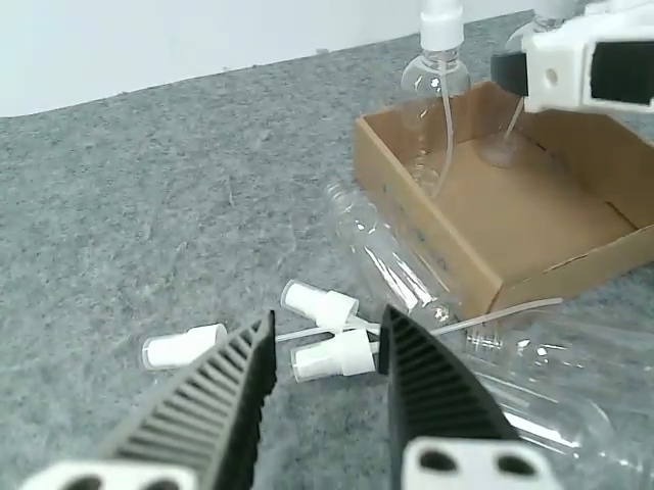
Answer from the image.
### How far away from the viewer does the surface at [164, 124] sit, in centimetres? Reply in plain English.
The camera is separated from the surface at [164, 124] by 41.3 centimetres.

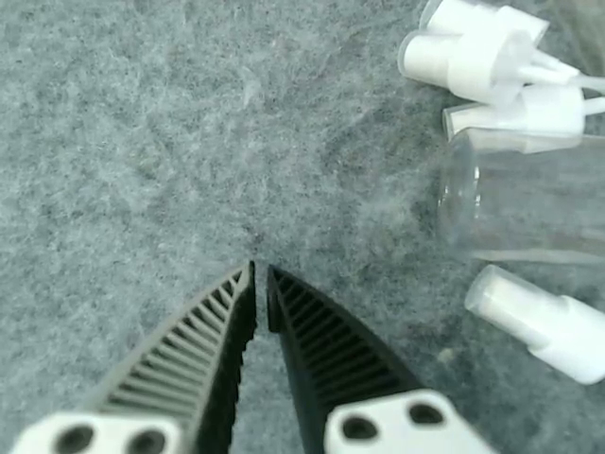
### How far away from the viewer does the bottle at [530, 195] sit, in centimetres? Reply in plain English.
The camera is separated from the bottle at [530, 195] by 13.7 centimetres.

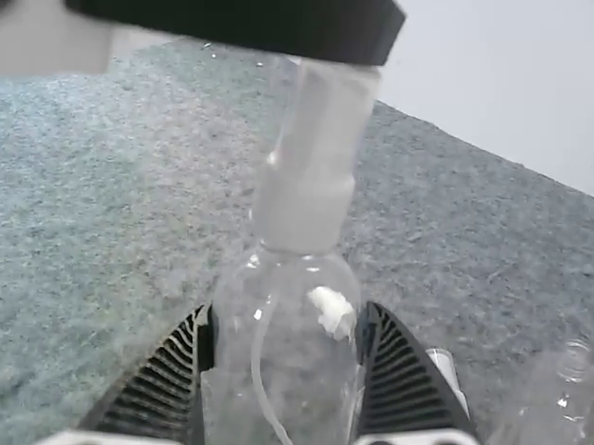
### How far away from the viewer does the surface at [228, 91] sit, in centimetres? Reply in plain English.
The camera is separated from the surface at [228, 91] by 45.7 centimetres.

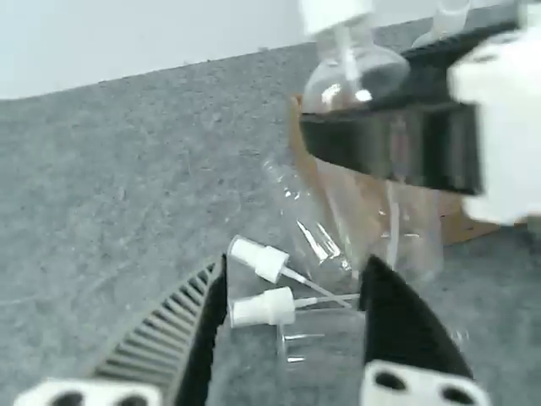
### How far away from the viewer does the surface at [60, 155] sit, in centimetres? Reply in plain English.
The camera is separated from the surface at [60, 155] by 31.6 centimetres.

